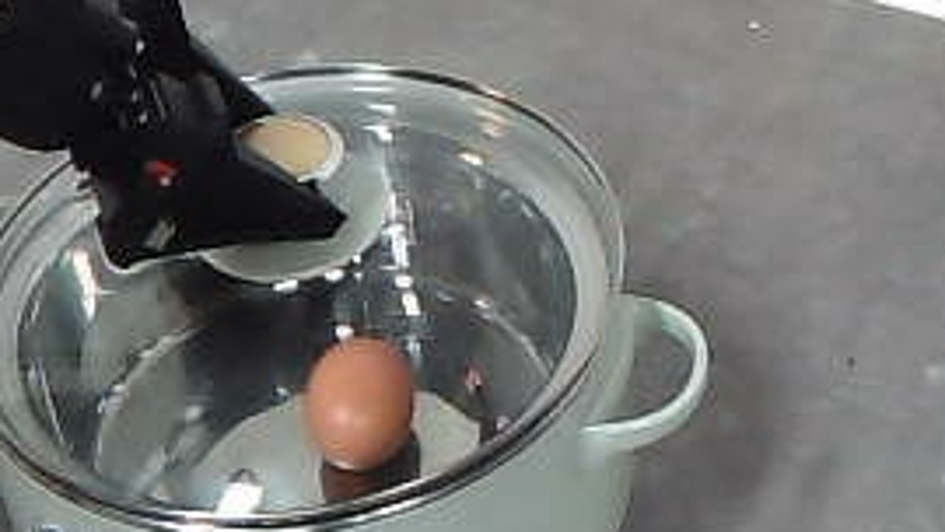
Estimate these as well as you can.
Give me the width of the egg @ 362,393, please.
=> 1.6 inches
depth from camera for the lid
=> 25.2 inches
